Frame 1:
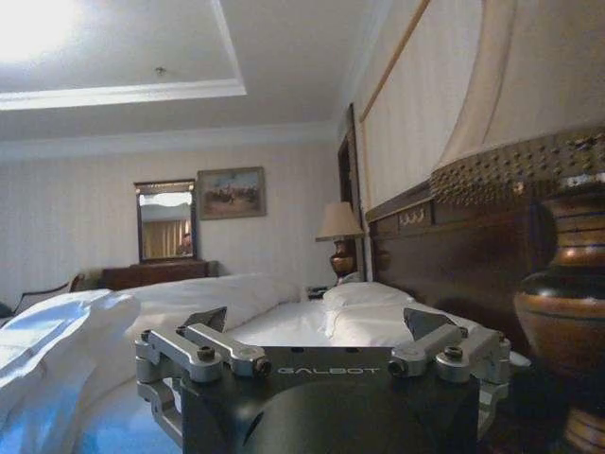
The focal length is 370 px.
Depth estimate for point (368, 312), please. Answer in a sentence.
It's roughly 1.38m from the lens.
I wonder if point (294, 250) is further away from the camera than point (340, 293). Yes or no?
Yes
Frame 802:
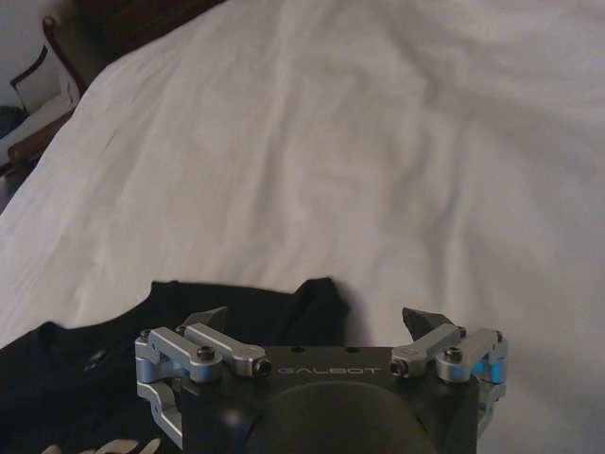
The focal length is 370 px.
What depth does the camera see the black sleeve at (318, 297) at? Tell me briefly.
Roughly 0.29m.
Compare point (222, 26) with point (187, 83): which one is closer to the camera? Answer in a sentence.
The nearer one is point (187, 83).
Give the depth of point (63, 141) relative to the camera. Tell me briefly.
Approximately 0.98m.
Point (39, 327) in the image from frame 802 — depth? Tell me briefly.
Roughly 0.42m from the viewpoint.
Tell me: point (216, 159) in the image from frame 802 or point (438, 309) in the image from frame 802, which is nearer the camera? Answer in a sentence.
Point (438, 309) in the image from frame 802 is the nearer one.
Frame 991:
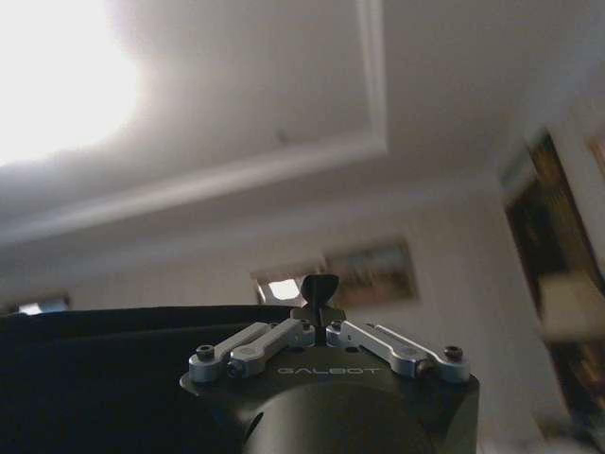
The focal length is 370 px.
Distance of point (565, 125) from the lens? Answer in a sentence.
The depth is 2.13m.
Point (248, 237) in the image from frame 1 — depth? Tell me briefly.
Estimated at 4.48m.
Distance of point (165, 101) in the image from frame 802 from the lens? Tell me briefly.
0.76m or so.
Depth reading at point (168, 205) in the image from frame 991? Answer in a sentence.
It's roughly 3.21m from the lens.
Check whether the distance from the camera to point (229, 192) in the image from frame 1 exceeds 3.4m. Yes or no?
Yes
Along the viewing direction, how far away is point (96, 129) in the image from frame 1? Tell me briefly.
Estimated at 4.22m.
